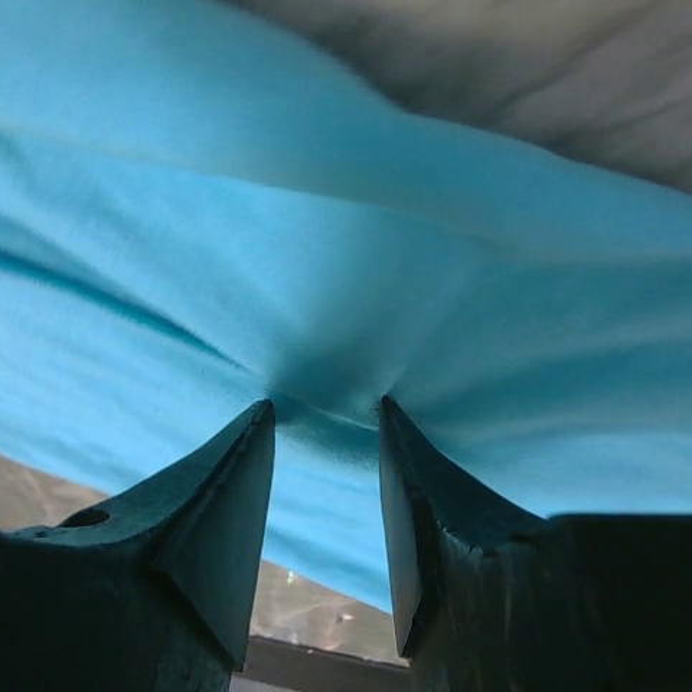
What's the distance between the gripper's fingertips and the cloth at 154,219? Roughly is fine. Say it as you would aloud. six centimetres
